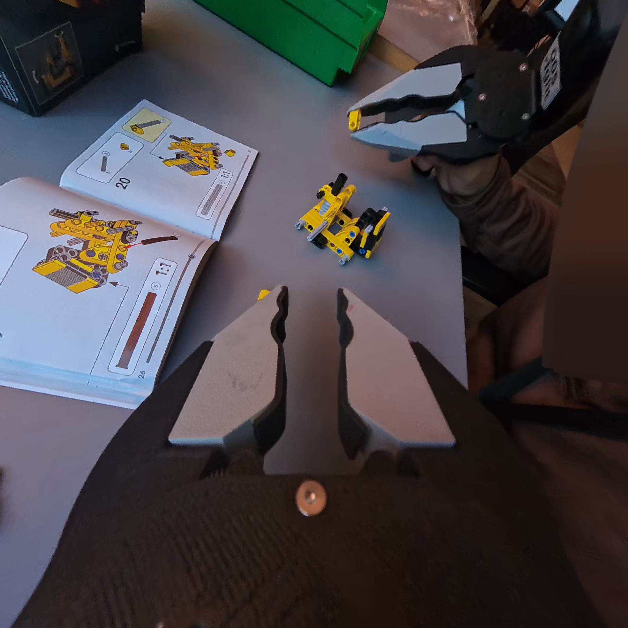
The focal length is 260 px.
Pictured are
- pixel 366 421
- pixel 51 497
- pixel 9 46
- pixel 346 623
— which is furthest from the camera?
pixel 9 46

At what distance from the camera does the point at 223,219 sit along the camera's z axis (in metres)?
0.196

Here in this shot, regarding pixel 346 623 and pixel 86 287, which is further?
pixel 86 287

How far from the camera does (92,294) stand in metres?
0.132

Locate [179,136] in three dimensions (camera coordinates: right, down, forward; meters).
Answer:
(-0.114, -0.151, 0.224)

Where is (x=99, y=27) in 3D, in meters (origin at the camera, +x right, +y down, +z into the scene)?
(-0.167, -0.223, 0.205)

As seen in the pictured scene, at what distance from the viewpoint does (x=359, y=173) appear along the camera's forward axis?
299 millimetres

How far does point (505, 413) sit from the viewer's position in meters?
0.225

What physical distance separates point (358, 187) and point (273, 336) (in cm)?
24.9

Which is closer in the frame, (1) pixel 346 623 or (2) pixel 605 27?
(1) pixel 346 623

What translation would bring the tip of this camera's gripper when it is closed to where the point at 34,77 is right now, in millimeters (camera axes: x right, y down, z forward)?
(-183, -140, 21)

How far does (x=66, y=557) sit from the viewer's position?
46mm

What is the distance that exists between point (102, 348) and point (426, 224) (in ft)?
1.033

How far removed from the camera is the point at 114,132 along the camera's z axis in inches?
7.83

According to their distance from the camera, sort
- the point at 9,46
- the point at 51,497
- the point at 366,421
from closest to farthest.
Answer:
the point at 366,421, the point at 51,497, the point at 9,46

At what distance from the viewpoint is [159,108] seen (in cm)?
23.0

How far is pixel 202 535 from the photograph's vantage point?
0.148 feet

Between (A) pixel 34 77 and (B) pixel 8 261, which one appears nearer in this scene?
(B) pixel 8 261

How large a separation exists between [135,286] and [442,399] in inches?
5.88

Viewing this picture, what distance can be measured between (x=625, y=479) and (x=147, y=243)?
0.320m

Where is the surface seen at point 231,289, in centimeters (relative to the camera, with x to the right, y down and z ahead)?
(-5.7, -1.7, 18.2)

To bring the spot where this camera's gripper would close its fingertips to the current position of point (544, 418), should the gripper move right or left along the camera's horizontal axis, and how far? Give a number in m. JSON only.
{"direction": "right", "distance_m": 0.178}

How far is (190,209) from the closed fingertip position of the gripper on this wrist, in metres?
0.114

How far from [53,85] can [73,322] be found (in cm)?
19.1

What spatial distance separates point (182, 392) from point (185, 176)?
0.193m

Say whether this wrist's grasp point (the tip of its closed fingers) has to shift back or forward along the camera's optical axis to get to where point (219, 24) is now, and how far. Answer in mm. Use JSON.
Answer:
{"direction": "forward", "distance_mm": 180}

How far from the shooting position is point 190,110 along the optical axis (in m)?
0.245
